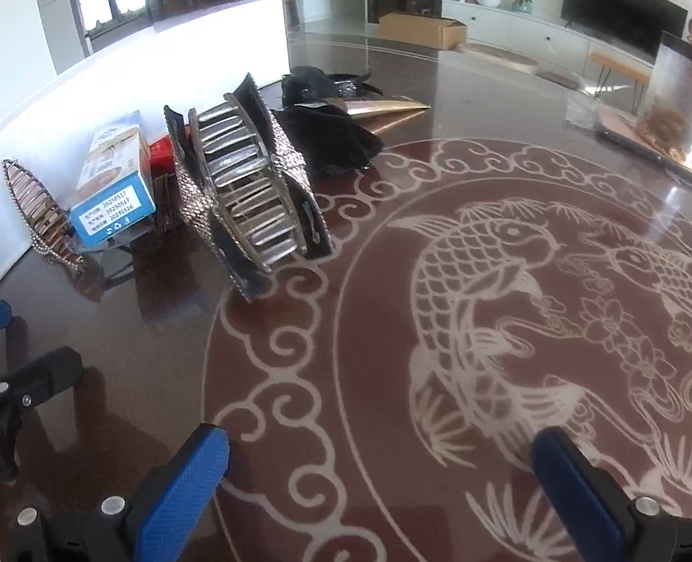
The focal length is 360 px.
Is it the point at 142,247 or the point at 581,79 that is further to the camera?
the point at 581,79

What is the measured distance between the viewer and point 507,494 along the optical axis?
94 mm

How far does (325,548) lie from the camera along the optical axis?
8.9 centimetres

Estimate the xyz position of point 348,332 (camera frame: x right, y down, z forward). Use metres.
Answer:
(0.001, 0.020, 0.140)

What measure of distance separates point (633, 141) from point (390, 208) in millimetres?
263

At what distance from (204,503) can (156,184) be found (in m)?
0.165

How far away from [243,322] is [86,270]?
13.0 centimetres

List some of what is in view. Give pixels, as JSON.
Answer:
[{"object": "clear container", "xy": [682, 103]}]

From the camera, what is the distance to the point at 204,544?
90mm

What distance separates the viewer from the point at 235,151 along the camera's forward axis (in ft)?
0.458

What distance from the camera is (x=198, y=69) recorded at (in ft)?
0.898

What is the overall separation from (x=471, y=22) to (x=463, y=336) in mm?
3077

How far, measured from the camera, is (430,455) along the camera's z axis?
10.6 centimetres

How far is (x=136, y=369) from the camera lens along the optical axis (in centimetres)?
13.7

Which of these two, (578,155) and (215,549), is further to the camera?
(578,155)

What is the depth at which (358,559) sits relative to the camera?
8.6 centimetres

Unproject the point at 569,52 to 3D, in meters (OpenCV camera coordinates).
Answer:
(1.493, -1.683, 1.803)

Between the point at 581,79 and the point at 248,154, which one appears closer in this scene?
the point at 248,154
